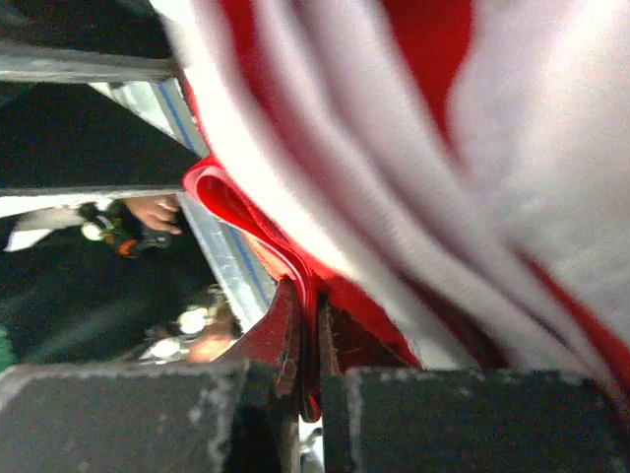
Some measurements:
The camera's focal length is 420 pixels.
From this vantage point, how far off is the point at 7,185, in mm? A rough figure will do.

127

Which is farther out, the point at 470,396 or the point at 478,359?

point at 478,359

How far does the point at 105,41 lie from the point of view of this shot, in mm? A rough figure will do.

101

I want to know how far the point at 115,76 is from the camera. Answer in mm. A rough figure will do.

103

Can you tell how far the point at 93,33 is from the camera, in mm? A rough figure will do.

101

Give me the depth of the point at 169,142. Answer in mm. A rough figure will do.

146

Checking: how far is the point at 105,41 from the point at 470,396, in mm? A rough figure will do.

109

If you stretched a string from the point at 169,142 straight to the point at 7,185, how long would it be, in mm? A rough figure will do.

50

